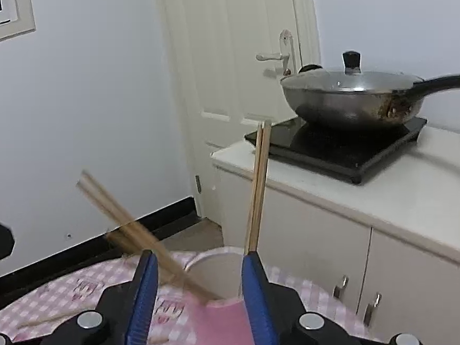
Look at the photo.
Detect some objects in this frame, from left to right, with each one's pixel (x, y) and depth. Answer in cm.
1. white cabinet: [297, 237]; 55.6 cm
2. black induction cooker: [353, 156]; 49.8 cm

